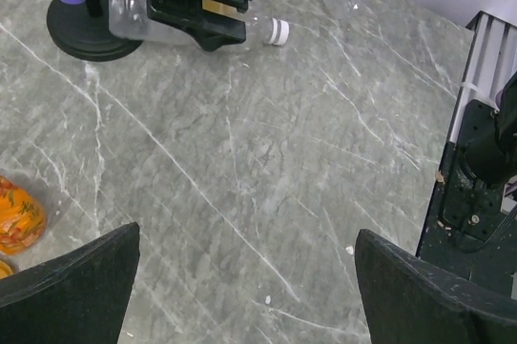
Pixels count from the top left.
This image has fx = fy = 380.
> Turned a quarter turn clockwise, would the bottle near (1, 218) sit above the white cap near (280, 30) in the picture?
Yes
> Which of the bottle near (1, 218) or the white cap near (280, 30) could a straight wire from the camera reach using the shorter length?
The bottle
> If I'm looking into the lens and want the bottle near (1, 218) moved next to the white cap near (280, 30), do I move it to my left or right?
Left
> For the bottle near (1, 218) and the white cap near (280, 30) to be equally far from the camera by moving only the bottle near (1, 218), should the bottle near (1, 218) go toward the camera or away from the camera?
Away from the camera
